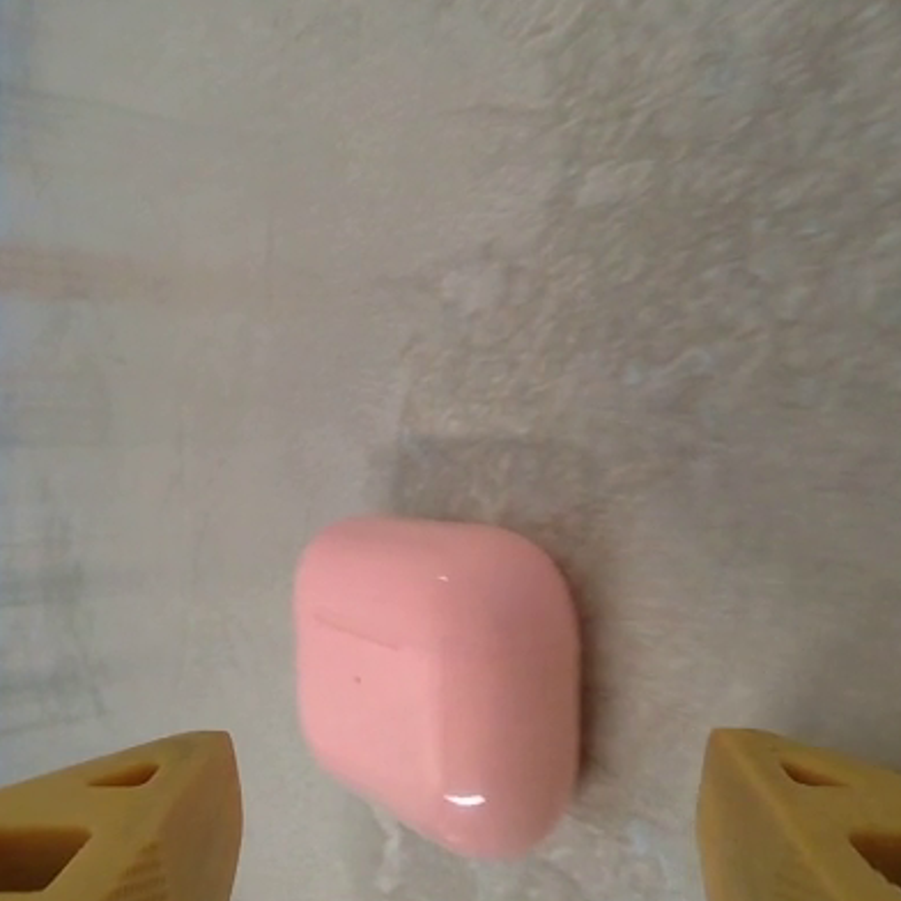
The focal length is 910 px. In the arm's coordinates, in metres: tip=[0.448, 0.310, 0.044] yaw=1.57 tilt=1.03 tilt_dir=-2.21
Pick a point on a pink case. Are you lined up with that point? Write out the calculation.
Pink case: at (437, 626)
Going straight down, the gripper lands at: (668, 731)
Error right in the picture ≈ -0.021 m
Error up in the picture ≈ 0.012 m
Picture right, in the arm's axes = (cos(yaw), sin(yaw)) = (cos(1.57), sin(1.57)) = (0.001, 1.000)
Picture up, in the arm's axes = (-sin(yaw), cos(yaw)) = (-1.000, 0.001)
Move = error right × picture right + error up × picture up = -0.021 × (0.001, 1.000) + 0.012 × (-1.000, 0.001) = (-0.012, -0.021) m
Target = tip + move = (0.448, 0.310) + (-0.012, -0.021) = (0.436, 0.289) m
Distance to move = √((-0.012)² + (-0.021)²) = 0.024 m
Lined up (within 0.02 m)? 0.024 ≥ 0.02, so no
